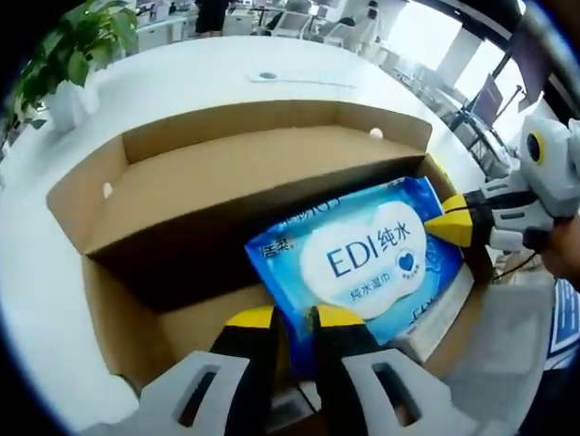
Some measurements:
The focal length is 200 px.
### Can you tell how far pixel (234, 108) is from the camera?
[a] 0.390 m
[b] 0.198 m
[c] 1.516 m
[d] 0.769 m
[b]

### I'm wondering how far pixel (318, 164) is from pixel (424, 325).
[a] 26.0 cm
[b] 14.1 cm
[b]

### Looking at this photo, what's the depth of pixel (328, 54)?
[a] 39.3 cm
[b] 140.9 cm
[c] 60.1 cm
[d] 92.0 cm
[c]

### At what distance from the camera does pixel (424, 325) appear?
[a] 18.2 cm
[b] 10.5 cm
[b]

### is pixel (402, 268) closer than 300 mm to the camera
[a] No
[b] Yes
[b]

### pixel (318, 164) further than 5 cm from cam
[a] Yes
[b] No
[a]

